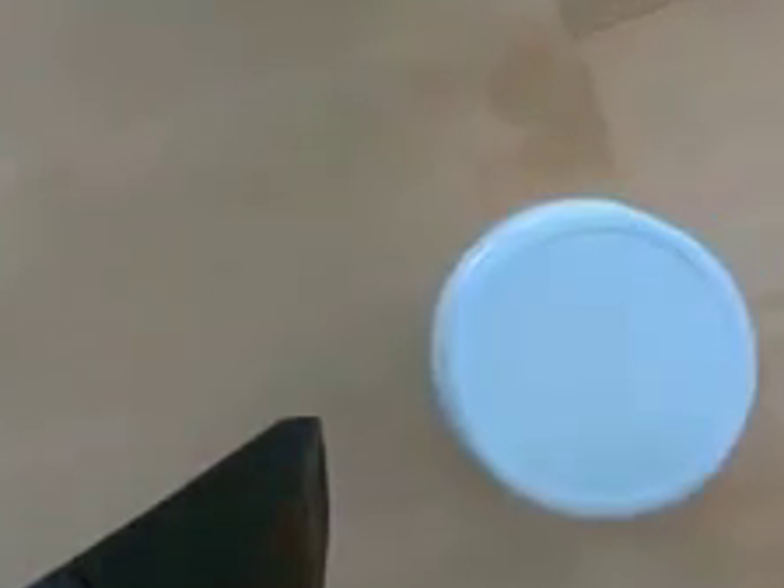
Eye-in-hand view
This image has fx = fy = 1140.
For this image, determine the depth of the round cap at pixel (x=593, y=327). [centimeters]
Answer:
Its depth is about 13.0 centimeters.
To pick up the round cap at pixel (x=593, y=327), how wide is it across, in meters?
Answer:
0.036 meters or so.
